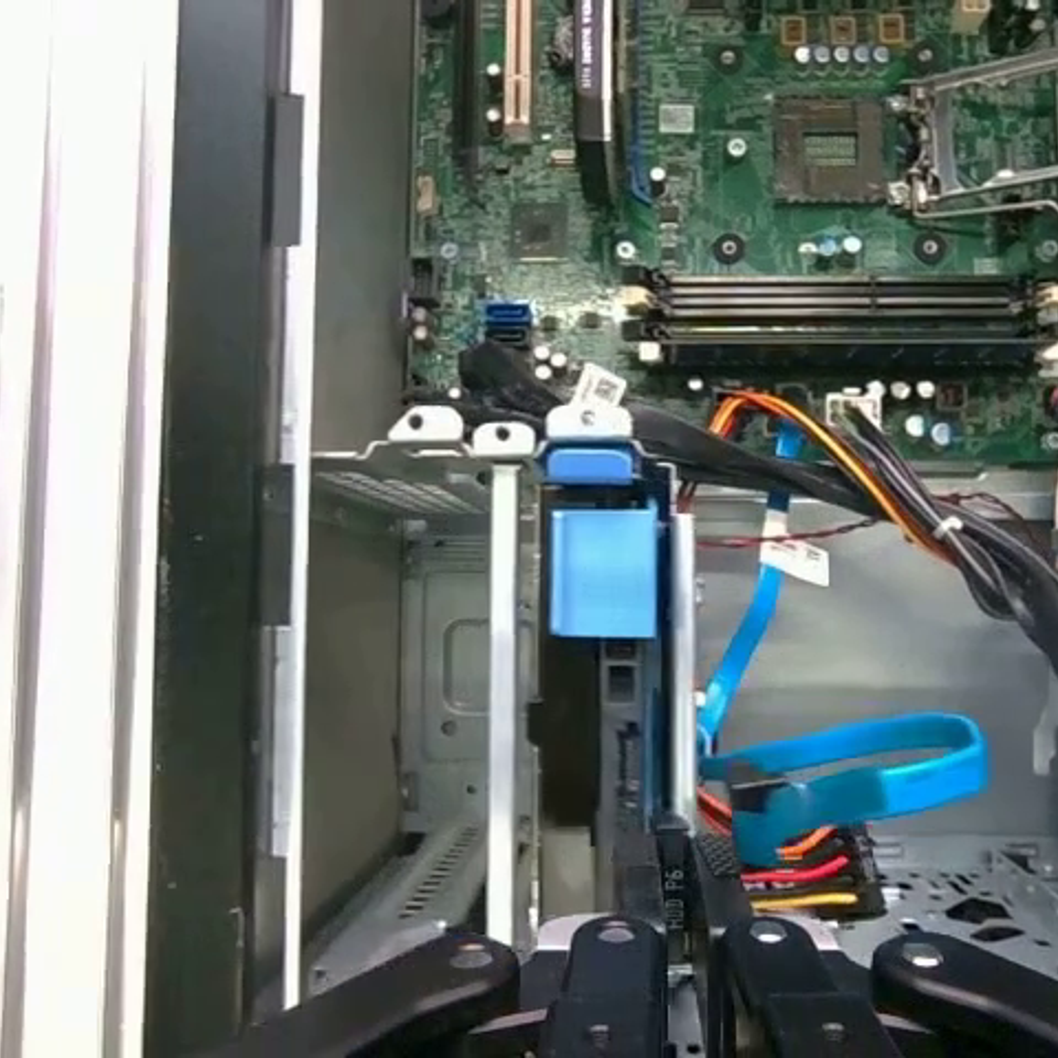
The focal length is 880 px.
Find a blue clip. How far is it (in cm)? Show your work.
Pixel: (774, 810)
Opposite edges: (735, 812), (986, 750)
Apparent span = sqrt((986 - 735)^2 + (812 - 750)^2) = 259 px
True span: about 5.3 cm
Depth = focal length * true span / apparent span = 880 * 5.3 / 259 = 18.0 cm
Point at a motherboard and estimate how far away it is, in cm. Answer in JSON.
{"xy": [662, 199], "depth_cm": 32.9}
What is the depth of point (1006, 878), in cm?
30.6
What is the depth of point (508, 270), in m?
0.328
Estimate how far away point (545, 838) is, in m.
0.181
